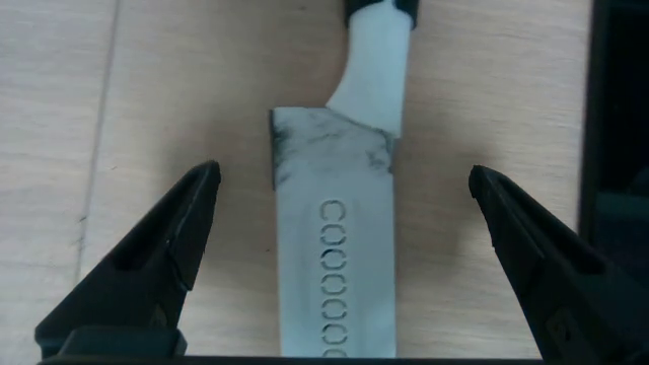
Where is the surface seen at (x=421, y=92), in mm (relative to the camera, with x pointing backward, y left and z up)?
(-145, -44, 39)

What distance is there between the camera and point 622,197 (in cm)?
13.6

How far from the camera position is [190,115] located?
0.137m

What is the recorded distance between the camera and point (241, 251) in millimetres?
135

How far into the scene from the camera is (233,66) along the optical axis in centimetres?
14.0

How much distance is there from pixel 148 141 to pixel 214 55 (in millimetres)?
45

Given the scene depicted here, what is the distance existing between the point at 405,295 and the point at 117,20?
168 millimetres

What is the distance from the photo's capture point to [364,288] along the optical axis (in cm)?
12.4

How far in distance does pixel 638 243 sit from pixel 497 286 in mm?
58

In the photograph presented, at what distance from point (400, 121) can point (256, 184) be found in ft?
0.209

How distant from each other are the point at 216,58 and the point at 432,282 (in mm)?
132

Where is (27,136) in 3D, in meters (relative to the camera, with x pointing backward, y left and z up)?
(-0.133, 0.119, 0.018)

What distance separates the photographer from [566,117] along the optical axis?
0.479ft

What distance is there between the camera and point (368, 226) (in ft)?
0.413

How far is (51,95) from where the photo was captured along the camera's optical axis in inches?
5.29

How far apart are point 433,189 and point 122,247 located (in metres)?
0.115

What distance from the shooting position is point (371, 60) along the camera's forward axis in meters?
0.127

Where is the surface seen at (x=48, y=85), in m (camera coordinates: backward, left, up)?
(-0.135, 0.112, 0.039)
